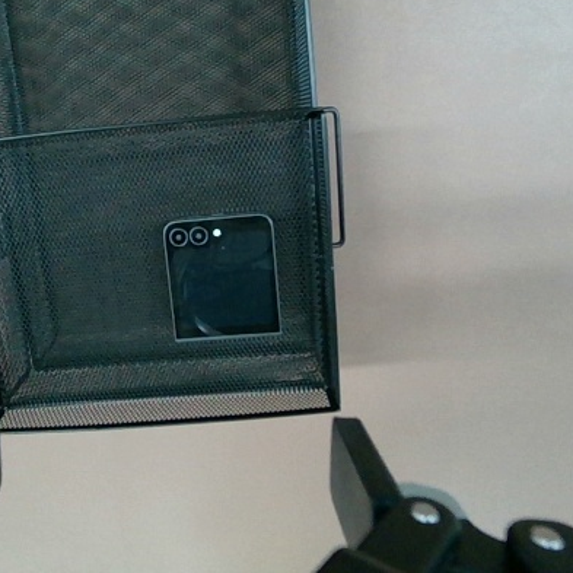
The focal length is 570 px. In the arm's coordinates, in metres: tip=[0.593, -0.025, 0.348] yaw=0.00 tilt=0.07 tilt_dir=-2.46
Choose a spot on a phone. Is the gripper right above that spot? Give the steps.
Phone: at (219, 255)
Where the gripper would land: (205, 264)
Offset right in the image ≈ 0.009 m
Offset up in the image ≈ 0.006 m
Image right, in the arm's axes = (cos(yaw), sin(yaw)) = (cos(0.00), sin(0.00)) = (1.000, 0.000)
Image up, in the arm's axes = (-sin(yaw), cos(yaw)) = (0.000, 1.000)
Move = offset right × image right + offset up × image up = 0.009 × (1.000, 0.000) + 0.006 × (0.000, 1.000) = (0.009, 0.006) m
Goal = tip + move = (0.593, -0.025) + (0.009, 0.006) = (0.602, -0.019) m
Length of the move = √(0.009² + 0.006²) = 0.011 m
Lined up (within 0.02 m)? 0.011 < 0.02, so yes
